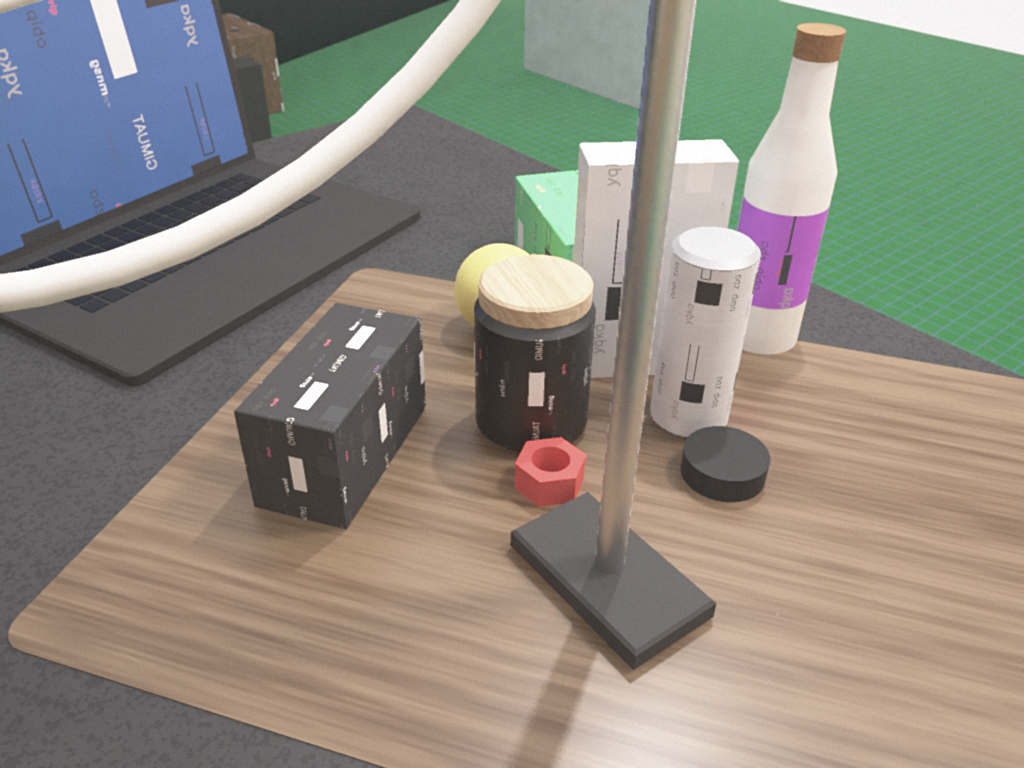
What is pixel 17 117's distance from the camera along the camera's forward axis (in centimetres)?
73.4

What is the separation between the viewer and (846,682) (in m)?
0.438

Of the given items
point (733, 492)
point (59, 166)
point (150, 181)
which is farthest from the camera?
point (150, 181)

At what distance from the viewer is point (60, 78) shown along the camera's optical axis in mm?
757

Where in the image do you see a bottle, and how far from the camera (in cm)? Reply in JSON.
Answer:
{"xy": [791, 191], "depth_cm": 59.9}

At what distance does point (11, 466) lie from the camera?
0.561 meters

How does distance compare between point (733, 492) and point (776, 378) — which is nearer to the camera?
point (733, 492)

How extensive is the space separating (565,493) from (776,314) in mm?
236

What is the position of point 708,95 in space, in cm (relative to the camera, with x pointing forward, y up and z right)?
(373.2, 122.2, 83.3)

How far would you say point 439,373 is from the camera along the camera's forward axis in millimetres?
650

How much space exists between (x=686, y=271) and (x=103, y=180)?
0.573 metres

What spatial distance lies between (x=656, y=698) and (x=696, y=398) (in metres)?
0.205

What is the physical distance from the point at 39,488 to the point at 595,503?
0.343 metres

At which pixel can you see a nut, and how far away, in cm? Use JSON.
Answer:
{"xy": [549, 460], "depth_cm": 55.8}

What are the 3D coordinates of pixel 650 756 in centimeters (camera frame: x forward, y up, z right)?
(40.4, -17.1, 6.4)

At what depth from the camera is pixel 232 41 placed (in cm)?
323.3

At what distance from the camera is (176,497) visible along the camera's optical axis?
21.22 inches

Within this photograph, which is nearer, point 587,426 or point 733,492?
point 733,492

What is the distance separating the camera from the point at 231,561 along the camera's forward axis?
497 mm
